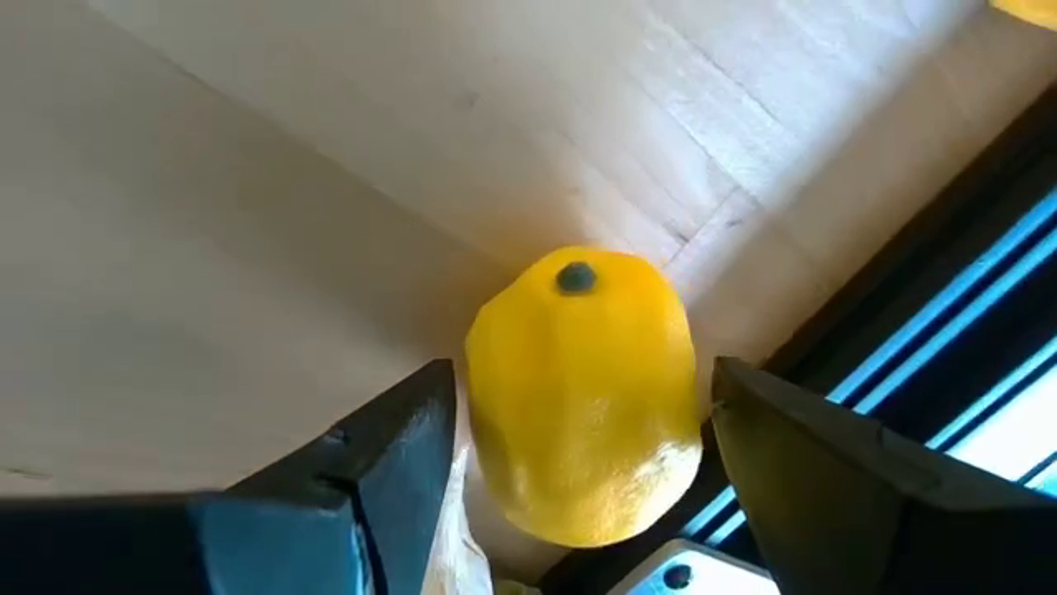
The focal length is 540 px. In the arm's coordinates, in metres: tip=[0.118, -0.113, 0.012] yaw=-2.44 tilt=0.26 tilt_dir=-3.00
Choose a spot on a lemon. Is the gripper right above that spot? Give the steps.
Lemon: pixel (585, 410)
Where the gripper would land: (579, 387)
Offset right in the image ≈ -0.003 m
Offset up in the image ≈ 0.005 m (as if seen from straight overhead; perspective puts the point's pixel below the landing spot)
Image right, in the arm's axes = (cos(yaw), sin(yaw)) = (cos(-2.44), sin(-2.44)) = (-0.764, -0.645)
Image up, in the arm's axes = (-sin(yaw), cos(yaw)) = (0.645, -0.764)
Move = offset right · image right + offset up · image up = -0.003 · (-0.764, -0.645) + 0.005 · (0.645, -0.764) = (0.006, -0.002) m
Target = tip + move = (0.118, -0.113) + (0.006, -0.002) = (0.124, -0.115) m
Length of the move = √(0.006² + (-0.002)²) = 0.006 m
Lined up (within 0.02 m)? 0.006 < 0.02, so yes
